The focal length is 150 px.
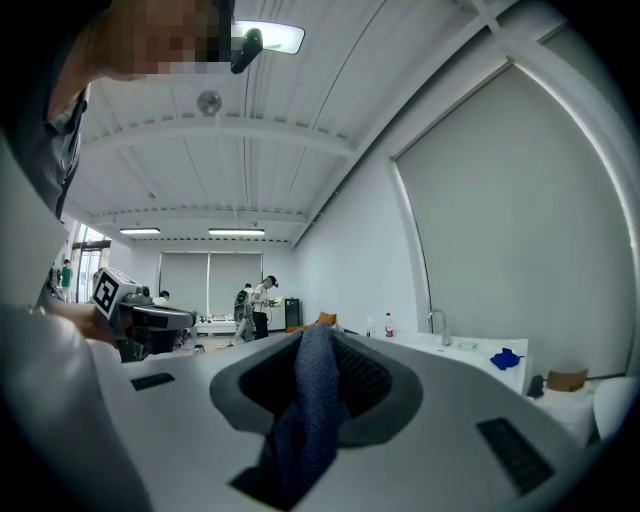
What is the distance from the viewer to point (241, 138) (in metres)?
1.322

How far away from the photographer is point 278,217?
298.1 cm

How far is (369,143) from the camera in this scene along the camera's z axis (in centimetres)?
135.8

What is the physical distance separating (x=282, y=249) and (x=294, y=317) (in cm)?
209.8

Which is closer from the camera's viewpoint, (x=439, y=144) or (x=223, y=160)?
(x=439, y=144)

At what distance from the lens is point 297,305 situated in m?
4.004

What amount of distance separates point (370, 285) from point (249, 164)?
215.4cm

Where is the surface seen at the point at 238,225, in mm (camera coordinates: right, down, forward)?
(-1898, -766, 3262)

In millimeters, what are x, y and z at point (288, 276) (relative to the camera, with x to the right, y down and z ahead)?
(-946, 566, 4555)

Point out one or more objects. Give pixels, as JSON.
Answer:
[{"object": "cloth", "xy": [308, 410]}]

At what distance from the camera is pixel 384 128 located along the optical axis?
1.286 meters

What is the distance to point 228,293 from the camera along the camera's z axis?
3.992 m

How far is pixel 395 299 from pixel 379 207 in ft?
3.033

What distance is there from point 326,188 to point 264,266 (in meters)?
3.105

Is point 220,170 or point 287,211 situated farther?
point 287,211

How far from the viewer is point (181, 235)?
11.156 ft

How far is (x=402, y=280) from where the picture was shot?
119.0 centimetres

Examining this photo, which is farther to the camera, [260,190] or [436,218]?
[260,190]
